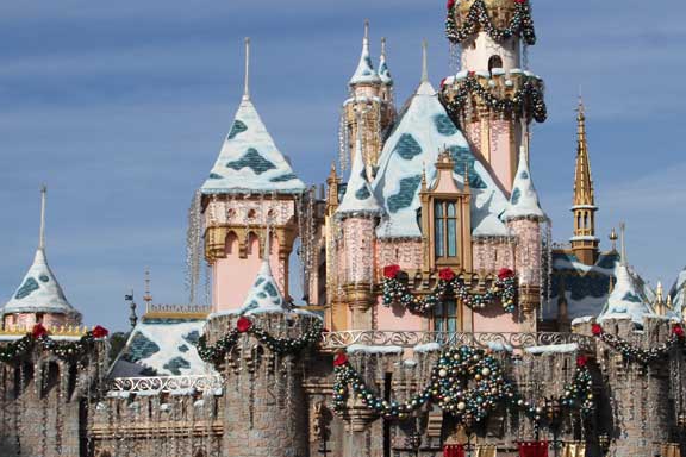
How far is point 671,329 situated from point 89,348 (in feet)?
50.8

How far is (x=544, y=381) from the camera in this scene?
4737 centimetres

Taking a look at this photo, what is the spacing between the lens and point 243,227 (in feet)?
174

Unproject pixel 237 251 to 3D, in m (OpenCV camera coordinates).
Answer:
(-3.09, 0.68, 53.15)

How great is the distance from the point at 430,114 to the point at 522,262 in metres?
5.77

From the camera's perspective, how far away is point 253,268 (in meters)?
53.0

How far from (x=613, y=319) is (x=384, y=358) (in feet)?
20.8

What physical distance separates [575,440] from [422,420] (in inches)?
163

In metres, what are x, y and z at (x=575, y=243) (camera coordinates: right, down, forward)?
(7.48, 0.48, 58.04)

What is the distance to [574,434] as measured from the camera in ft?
156

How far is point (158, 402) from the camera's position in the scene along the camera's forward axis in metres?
48.0

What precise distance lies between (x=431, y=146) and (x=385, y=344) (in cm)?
703

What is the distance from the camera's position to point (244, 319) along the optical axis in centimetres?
4617

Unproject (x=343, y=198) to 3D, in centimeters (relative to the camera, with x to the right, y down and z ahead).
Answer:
(2, -85, 5050)

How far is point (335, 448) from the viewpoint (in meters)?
47.2

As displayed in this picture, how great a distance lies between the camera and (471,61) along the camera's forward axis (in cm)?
5569

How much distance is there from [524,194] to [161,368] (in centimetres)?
1123

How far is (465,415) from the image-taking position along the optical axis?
153ft
